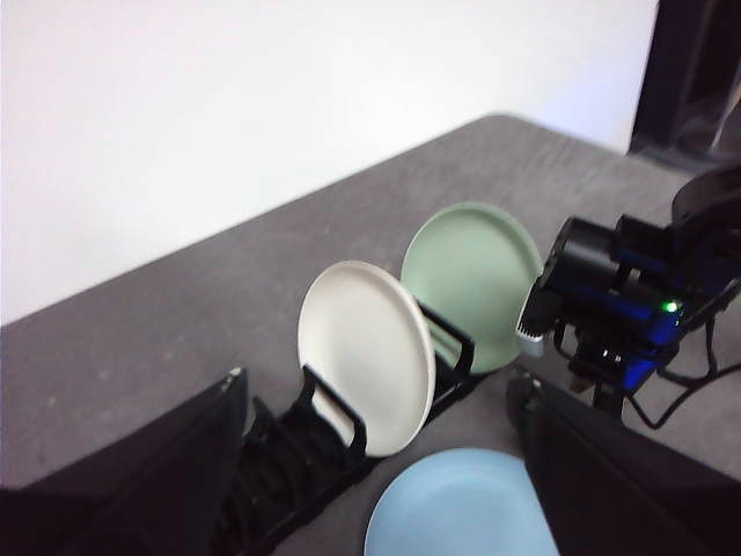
Prompt: Give me the range from the camera to the blue plate at 464,511.
(A) 52 cm (B) 33 cm
Response: (A)

Prompt: Please state the horizontal and vertical adjustment that aligns the gripper's axis with the blue plate at 464,511.
(A) 8 cm to the left, 32 cm up (B) 8 cm to the right, 32 cm down (C) 8 cm to the left, 32 cm down (D) 8 cm to the right, 32 cm up
Response: (B)

